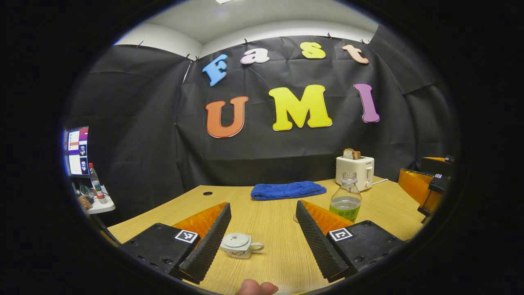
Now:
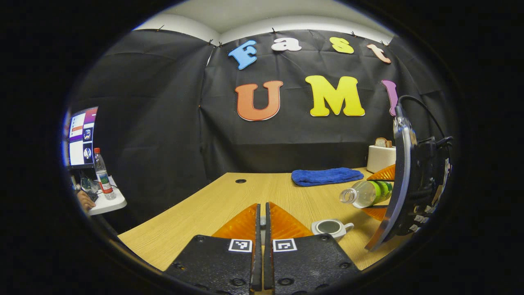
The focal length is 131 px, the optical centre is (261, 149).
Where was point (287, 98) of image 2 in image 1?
[252, 114]
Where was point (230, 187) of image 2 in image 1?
[197, 198]
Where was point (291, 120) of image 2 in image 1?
[254, 135]
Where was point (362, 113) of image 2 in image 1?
[329, 123]
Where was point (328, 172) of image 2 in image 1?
[289, 186]
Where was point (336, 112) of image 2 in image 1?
[300, 125]
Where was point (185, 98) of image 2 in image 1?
[162, 116]
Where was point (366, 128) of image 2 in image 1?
[333, 138]
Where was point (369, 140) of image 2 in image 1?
[337, 151]
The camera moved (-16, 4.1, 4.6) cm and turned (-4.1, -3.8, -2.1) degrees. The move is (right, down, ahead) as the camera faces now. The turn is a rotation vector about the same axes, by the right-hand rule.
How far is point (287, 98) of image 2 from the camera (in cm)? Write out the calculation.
Match in image 1: (252, 114)
Lens distortion: too large to triangulate
Depth ≈ 73.3 cm
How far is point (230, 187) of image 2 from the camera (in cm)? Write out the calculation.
Match in image 1: (197, 198)
Lens distortion: too large to triangulate
Depth ≈ 55.2 cm
